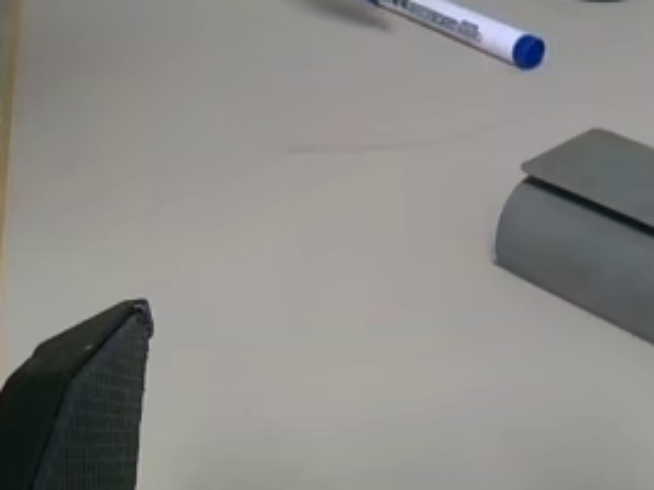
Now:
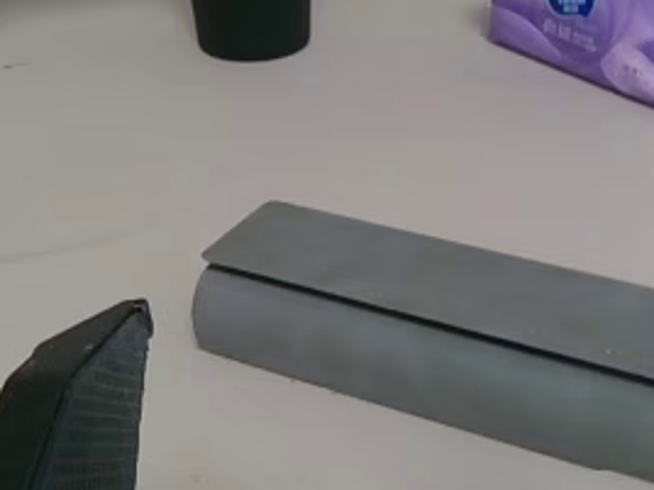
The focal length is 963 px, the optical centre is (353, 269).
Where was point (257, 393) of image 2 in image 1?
[552, 320]
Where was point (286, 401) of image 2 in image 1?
[582, 334]
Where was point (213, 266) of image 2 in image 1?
[531, 180]
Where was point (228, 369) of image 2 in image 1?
[524, 291]
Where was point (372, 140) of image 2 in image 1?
out of view
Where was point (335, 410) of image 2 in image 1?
[633, 355]
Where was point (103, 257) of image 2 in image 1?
[412, 161]
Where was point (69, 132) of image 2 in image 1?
[394, 41]
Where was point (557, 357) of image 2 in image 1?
out of view
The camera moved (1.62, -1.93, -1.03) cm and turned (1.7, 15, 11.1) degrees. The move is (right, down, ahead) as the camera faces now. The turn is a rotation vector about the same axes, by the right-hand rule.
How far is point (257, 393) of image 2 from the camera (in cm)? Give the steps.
In image 1: (552, 320)
Lens distortion: small
Corrected for the turn = (552, 320) rotated by (-1.7, -15, -11.1) degrees = (307, 333)
Shift in y = 333 - 393 = -60 px
Pixels from centre = 333 - 269 = 64 px
Depth = (focal length * move down - pixels from centre * move ahead) / shift = (963 * (-1.93) - 64 * (-1.03)) / (-60) = (-1858.59 - (-65.92)) / (-60) = -1792.67 / (-60) = 29.9 cm
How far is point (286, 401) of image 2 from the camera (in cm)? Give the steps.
In image 1: (582, 334)
Lens distortion: small
Corrected for the turn = (582, 334) rotated by (-1.7, -15, -11.1) degrees = (338, 340)
Shift in y = 340 - 401 = -61 px
Pixels from centre = 340 - 269 = 71 px
Depth = (focal length * move down - pixels from centre * move ahead) / shift = (963 * (-1.93) - 71 * (-1.03)) / (-61) = (-1858.59 - (-73.13)) / (-61) = -1785.46 / (-61) = 29.3 cm
